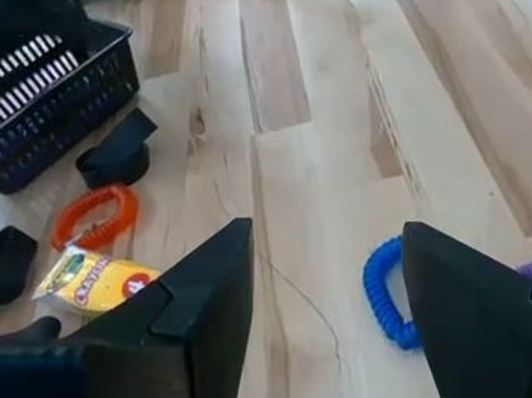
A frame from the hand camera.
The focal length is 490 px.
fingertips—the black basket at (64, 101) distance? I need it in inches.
11.7 inches
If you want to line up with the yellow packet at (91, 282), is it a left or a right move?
Left
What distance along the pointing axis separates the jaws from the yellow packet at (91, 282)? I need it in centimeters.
12.0 centimeters
